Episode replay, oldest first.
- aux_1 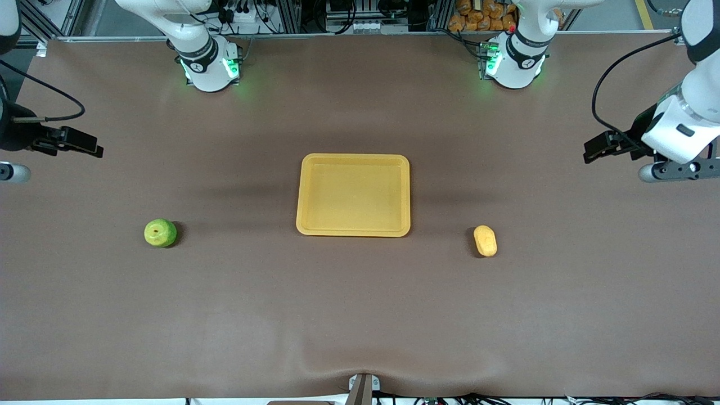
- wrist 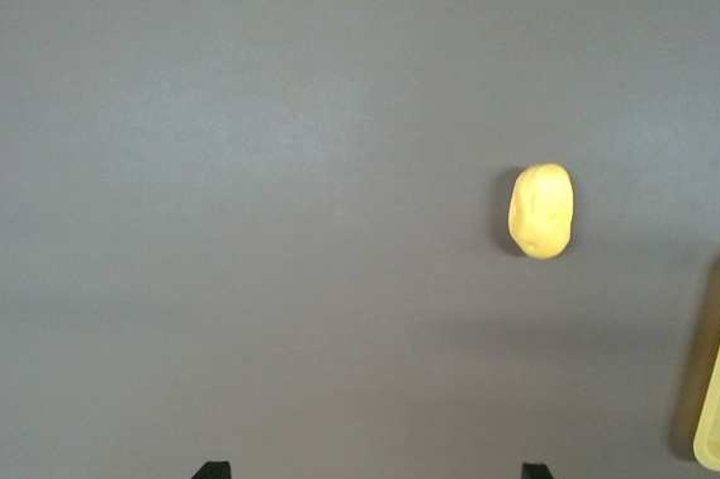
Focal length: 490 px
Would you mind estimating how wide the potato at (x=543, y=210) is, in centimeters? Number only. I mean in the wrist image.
5.8

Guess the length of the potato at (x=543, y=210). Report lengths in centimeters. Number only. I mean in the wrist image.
8.8

